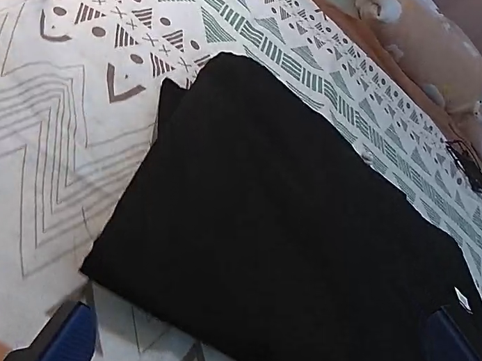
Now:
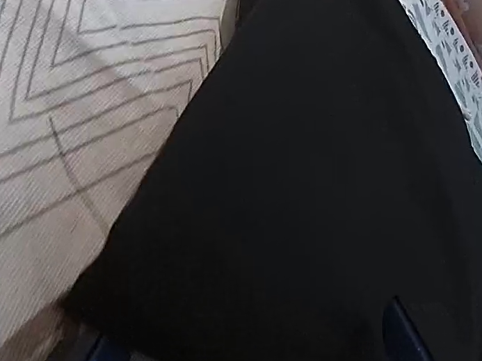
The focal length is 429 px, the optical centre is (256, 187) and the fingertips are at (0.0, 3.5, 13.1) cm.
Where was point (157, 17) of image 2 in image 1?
[113, 151]
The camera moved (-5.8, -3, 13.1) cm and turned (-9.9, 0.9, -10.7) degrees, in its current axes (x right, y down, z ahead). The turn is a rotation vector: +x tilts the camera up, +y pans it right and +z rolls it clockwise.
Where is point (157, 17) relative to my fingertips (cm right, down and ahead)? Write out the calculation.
In image 1: (113, 151)
Lens distortion: too large to triangulate
Estimated depth ≈ 14.4 cm
Right of the camera ≈ -3.6 cm
Down from the camera ≈ -6.1 cm
Offset = (right, down, depth) − fingertips = (-3.6, -6.1, 14.4) − (0.0, 3.5, 13.1) = (-3.6, -9.6, 1.3) cm
Would closing now pinch that exact spot? no
